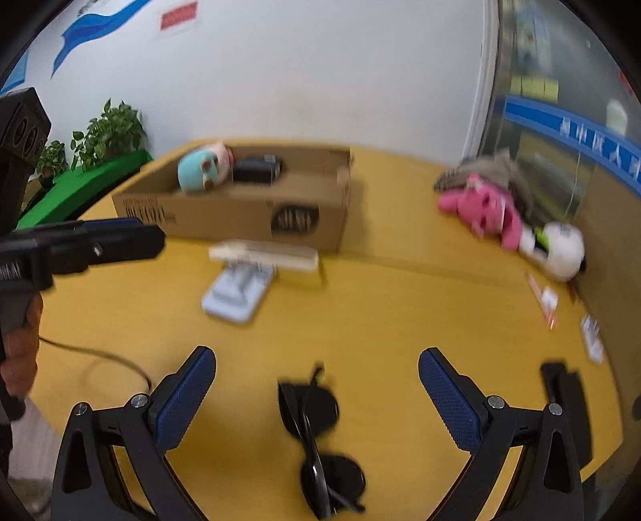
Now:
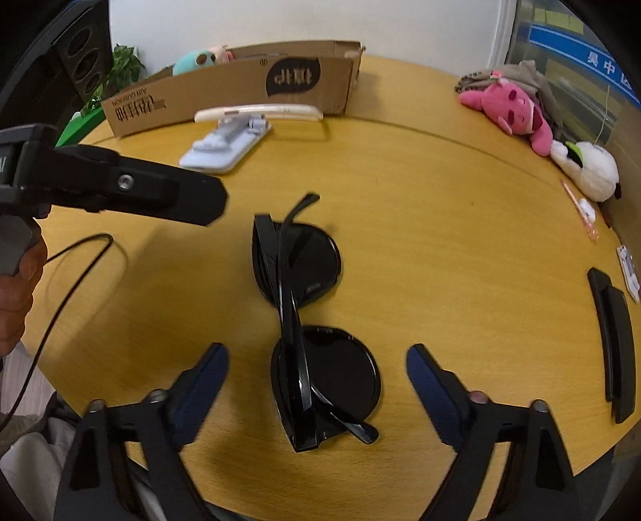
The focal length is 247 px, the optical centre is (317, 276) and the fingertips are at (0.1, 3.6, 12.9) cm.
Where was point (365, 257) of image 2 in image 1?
[357, 406]
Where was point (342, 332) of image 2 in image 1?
[342, 455]
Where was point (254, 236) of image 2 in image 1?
[279, 395]
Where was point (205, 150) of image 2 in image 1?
[223, 298]
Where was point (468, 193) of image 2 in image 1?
[443, 326]
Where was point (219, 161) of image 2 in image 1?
[236, 312]
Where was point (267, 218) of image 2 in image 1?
[288, 385]
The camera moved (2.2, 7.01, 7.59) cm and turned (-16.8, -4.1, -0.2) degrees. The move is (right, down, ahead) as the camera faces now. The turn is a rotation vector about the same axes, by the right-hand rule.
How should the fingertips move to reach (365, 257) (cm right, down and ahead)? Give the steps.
Same point in image 1: (357, 406)
Lens distortion: too large to triangulate
Depth by eye ≈ 16.3 cm
Right of the camera = (x - centre x) * depth / focal length = (365 - 317) * 16.3 / 247 = 3.2 cm
Down from the camera = (y - centre y) * depth / focal length = (257 - 276) * 16.3 / 247 = -1.3 cm
From the fingertips = (right, down, depth) - fingertips = (3.2, -1.3, 16.3) - (0.1, 3.6, 12.9) = (3.1, -4.9, 3.4) cm
Would closing now pinch that exact spot? no
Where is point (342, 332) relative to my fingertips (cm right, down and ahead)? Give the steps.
Same point in image 1: (342, 455)
Lens distortion: too large to triangulate
Depth by eye ≈ 13.3 cm
Right of the camera = (x - centre x) * depth / focal length = (342 - 317) * 13.3 / 247 = 1.3 cm
Down from the camera = (y - centre y) * depth / focal length = (332 - 276) * 13.3 / 247 = 3.0 cm
From the fingertips = (right, down, depth) - fingertips = (1.3, 3.0, 13.3) - (0.1, 3.6, 12.9) = (1.2, -0.6, 0.4) cm
Would closing now pinch that exact spot? maybe
